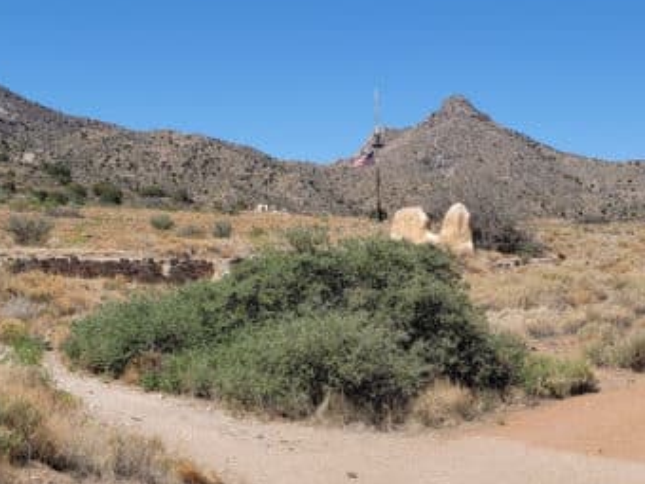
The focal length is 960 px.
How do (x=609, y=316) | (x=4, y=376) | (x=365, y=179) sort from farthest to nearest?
(x=365, y=179)
(x=609, y=316)
(x=4, y=376)

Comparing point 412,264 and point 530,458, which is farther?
point 412,264

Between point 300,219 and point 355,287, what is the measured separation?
3276 cm

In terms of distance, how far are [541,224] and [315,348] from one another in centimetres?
4061

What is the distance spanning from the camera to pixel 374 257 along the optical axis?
54.8 ft

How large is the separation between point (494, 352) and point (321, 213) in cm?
4628

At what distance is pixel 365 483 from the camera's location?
10392 mm

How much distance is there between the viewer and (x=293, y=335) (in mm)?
14359

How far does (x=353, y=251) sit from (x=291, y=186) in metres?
56.2

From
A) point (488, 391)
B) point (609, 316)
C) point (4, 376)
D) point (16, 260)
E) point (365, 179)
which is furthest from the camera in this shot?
point (365, 179)

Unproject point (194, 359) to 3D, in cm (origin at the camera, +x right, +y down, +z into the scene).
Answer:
(-201, 184, 1483)

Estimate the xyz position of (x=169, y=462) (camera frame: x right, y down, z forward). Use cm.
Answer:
(-155, 223, 961)

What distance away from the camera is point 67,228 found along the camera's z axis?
123 feet

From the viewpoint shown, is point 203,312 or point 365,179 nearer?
point 203,312

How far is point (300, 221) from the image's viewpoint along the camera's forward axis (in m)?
47.1

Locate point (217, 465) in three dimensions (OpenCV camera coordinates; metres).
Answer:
(-1.18, 2.49, 10.59)

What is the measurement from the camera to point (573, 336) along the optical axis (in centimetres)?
1932

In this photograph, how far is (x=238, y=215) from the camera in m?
50.2

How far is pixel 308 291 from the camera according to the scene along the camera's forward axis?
53.4 ft

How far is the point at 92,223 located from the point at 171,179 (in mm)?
30142

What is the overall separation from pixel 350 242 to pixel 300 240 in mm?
937

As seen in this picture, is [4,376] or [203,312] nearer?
[4,376]

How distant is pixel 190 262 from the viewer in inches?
1169
